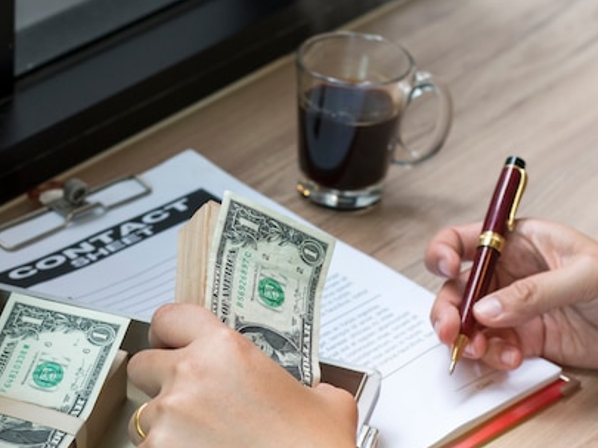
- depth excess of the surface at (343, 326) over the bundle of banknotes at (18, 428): 19.9 cm
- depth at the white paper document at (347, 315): 117.0 cm
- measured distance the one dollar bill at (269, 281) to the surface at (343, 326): 15.0 cm
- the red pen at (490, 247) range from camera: 114.0 cm
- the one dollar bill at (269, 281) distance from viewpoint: 102.0 cm
